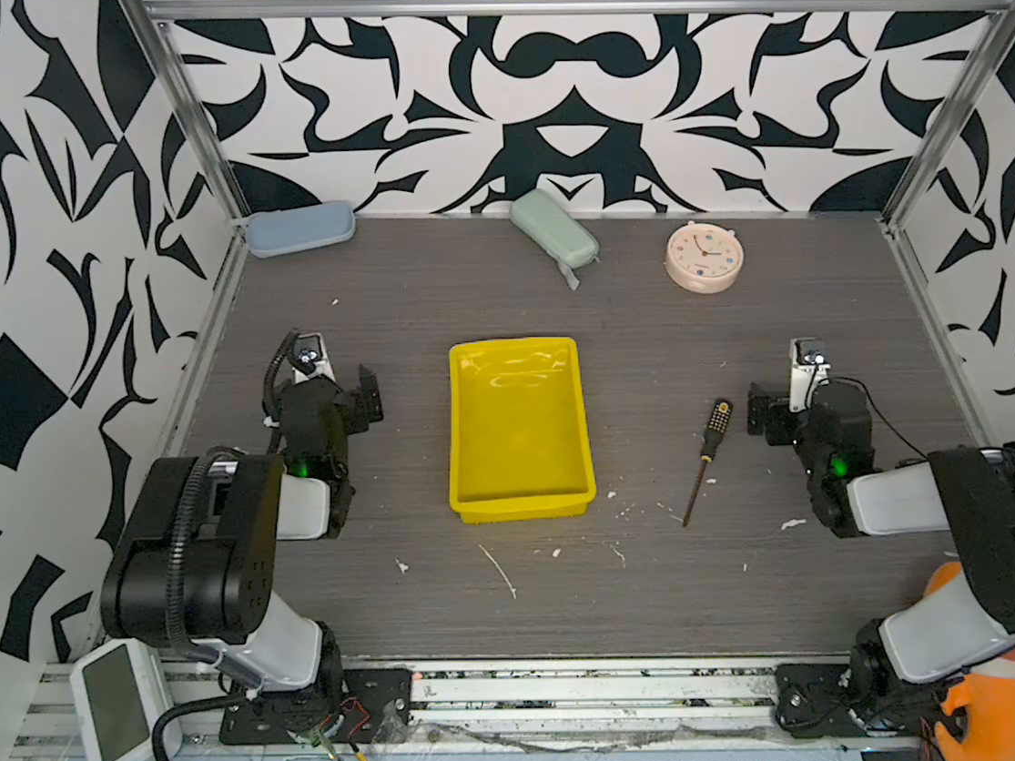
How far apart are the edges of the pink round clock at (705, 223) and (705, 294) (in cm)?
13.4
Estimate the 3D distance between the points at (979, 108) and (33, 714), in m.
1.478
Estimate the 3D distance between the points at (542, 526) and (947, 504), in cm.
49.7
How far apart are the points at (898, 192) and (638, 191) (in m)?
0.464
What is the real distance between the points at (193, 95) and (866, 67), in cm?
104.1
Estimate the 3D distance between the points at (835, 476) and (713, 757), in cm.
32.2
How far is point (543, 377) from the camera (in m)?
1.046
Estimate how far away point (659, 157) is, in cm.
119.5
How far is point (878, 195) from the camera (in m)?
1.248
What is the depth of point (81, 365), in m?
0.862
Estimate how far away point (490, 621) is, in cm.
81.9
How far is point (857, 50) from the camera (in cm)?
103.7
